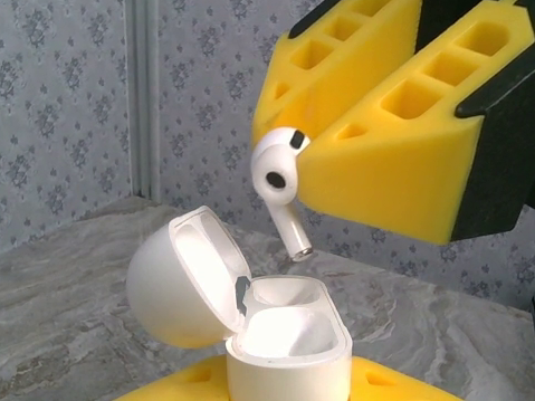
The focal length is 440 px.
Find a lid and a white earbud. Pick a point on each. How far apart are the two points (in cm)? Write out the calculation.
Lid: pixel (188, 275), depth ≈ 6.4 cm
White earbud: pixel (274, 172), depth ≈ 9.8 cm
Offset across the image ≈ 2.2 cm
Depth offset = 9.8 − 6.4 = 3.4 cm
Total distance = √(offset across the image² + depth offset²) = √(2.2² + 3.4²) = 4.0 cm
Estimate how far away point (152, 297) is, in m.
0.07
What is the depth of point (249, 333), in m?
0.07
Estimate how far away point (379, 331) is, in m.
0.55
